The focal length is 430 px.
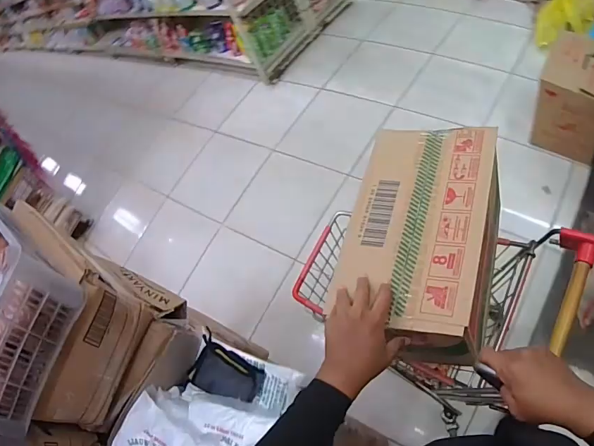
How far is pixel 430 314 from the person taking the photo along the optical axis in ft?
1.702

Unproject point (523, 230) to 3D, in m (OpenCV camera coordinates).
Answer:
(0.807, 0.019, 1.405)

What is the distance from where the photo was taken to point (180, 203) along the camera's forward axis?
2.181 m

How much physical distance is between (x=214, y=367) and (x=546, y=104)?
1402mm

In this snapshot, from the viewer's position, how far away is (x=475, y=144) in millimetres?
624

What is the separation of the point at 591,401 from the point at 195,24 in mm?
2666

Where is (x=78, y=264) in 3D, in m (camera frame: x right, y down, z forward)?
(-0.362, 0.058, 0.638)

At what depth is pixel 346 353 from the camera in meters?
0.472

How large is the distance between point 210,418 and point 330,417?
1.236ft

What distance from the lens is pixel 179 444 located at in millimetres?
677

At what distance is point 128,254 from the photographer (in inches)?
84.62

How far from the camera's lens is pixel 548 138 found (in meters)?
1.478

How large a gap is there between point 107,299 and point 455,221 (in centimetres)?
55.7

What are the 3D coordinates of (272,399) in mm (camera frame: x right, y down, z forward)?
(-62, 335, 793)

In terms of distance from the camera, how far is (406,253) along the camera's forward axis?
1.903ft

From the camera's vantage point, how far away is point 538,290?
1.260 metres
